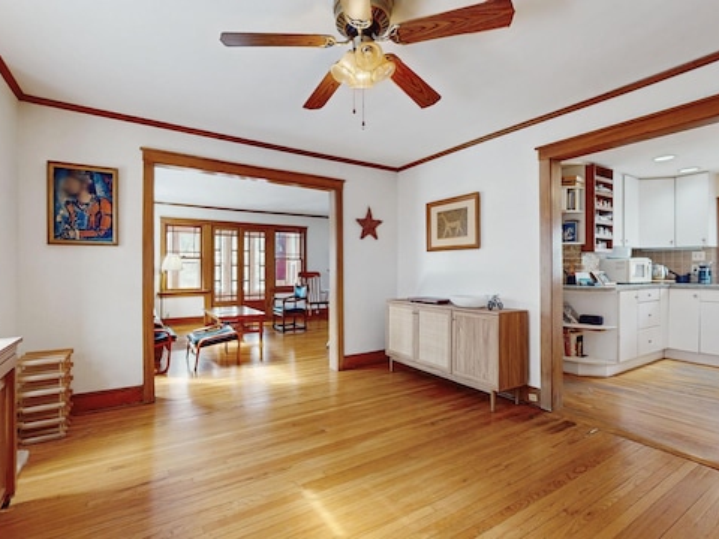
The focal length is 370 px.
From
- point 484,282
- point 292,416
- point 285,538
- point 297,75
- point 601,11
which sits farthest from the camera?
point 484,282

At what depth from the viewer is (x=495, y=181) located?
3696mm

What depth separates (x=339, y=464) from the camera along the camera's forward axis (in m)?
2.30

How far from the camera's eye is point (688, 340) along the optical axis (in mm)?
4832

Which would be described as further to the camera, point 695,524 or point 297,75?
point 297,75

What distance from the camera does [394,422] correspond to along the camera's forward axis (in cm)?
295

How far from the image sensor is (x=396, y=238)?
496cm

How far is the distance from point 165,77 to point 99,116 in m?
0.99

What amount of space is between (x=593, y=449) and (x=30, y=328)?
416 cm

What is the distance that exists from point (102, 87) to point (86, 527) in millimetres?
2742

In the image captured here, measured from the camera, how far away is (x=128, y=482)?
202 centimetres

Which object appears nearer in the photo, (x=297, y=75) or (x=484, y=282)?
(x=297, y=75)

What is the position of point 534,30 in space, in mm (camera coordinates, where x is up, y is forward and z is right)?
(1295, 2091, 938)

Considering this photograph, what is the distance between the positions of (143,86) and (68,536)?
2.71 metres

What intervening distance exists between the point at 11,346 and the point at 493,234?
3.65 meters

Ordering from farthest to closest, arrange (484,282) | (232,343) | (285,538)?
1. (232,343)
2. (484,282)
3. (285,538)

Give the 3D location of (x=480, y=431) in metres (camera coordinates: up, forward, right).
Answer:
(-1.21, 2.84, 0.88)

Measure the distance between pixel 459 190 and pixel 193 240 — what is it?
19.0 feet

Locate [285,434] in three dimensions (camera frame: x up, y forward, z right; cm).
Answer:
(-120, 268, -54)

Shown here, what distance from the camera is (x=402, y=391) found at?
3.70 m

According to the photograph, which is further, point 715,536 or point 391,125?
point 391,125

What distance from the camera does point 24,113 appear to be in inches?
107

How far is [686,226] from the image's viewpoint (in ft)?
17.0
